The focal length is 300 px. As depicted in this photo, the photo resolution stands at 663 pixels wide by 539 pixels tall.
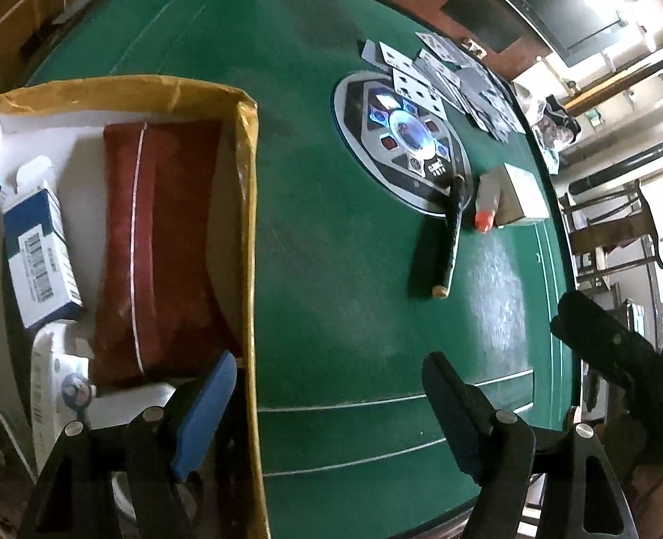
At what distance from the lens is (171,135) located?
15.5 cm

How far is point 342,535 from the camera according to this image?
0.524ft

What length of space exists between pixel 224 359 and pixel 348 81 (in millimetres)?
296

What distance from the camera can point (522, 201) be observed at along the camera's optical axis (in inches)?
11.84

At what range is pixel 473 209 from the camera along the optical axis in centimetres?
31.2

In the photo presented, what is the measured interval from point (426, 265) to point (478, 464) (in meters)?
0.205

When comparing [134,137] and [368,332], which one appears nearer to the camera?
[134,137]

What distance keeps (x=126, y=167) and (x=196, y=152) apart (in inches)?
1.76

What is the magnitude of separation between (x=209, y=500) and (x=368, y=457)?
11.7 centimetres

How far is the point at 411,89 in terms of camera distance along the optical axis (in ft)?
1.065

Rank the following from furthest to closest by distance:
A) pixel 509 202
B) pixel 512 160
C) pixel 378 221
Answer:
pixel 512 160 > pixel 509 202 > pixel 378 221

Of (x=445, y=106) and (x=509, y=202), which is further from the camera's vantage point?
(x=445, y=106)

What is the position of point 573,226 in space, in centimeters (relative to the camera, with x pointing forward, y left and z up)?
(125.3, -133.9, 25.6)

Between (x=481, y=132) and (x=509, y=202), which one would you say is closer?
(x=509, y=202)

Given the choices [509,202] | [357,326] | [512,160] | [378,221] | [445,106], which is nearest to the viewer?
[357,326]

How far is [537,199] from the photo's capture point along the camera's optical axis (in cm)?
33.0

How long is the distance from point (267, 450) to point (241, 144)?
0.185 m

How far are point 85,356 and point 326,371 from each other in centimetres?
15.0

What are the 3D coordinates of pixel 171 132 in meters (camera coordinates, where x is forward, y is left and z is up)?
(0.157, 0.100, 0.088)

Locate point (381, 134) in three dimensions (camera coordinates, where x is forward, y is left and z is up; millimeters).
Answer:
(271, -49, 133)

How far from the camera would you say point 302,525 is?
152 mm

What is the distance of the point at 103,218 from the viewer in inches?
5.60

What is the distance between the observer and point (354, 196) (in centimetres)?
23.6
